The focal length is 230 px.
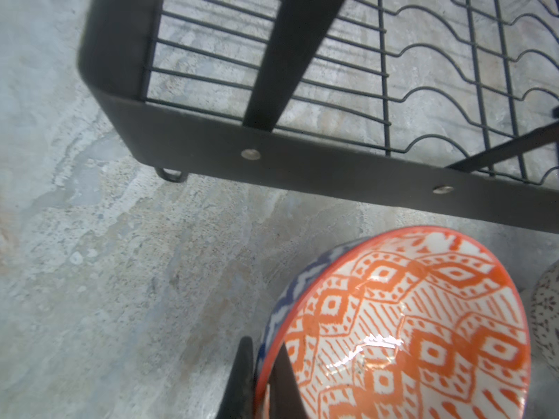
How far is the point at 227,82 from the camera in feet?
0.51

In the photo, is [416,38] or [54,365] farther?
[416,38]

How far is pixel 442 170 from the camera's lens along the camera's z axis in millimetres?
107

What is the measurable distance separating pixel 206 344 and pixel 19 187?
0.13m

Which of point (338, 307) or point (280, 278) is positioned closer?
point (338, 307)

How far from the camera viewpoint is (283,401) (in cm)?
6.2

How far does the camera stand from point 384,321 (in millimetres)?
133

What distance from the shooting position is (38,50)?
0.415 feet

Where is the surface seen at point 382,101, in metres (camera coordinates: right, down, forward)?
(0.079, -0.079, 0.193)

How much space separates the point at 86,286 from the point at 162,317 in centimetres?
4.2

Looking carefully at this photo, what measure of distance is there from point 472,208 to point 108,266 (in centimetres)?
21.4

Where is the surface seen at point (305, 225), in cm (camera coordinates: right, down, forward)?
(1.6, 1.0, 15.9)

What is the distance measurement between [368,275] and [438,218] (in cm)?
10.6

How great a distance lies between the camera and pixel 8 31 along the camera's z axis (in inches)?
4.86

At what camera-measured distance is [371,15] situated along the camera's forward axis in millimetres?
205

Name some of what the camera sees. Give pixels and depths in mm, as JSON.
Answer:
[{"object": "dish rack", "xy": [292, 160], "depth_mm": 99}, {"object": "red-orange-and-white patterned bowl", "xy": [401, 326], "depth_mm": 133}]

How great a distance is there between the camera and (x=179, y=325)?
12.4 centimetres

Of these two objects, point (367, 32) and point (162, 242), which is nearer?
point (162, 242)
